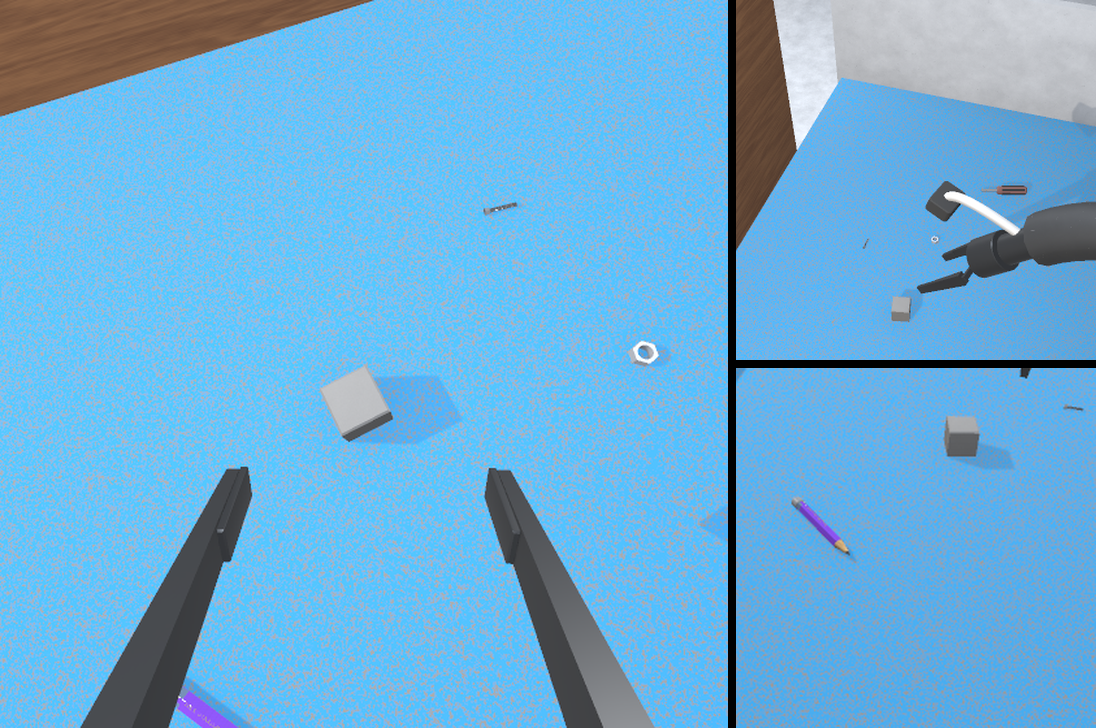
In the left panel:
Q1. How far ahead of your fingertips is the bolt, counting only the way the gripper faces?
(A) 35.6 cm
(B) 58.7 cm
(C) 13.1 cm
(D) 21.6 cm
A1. (D) 21.6 cm

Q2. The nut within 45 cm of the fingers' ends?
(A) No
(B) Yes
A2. (B) Yes

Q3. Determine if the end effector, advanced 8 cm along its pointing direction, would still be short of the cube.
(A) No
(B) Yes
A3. (B) Yes

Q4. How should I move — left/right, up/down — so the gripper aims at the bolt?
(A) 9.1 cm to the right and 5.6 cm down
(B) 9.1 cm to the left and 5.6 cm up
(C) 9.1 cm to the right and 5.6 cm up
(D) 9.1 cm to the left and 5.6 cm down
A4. (C) 9.1 cm to the right and 5.6 cm up

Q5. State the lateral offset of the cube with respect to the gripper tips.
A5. 0.6 cm to the left

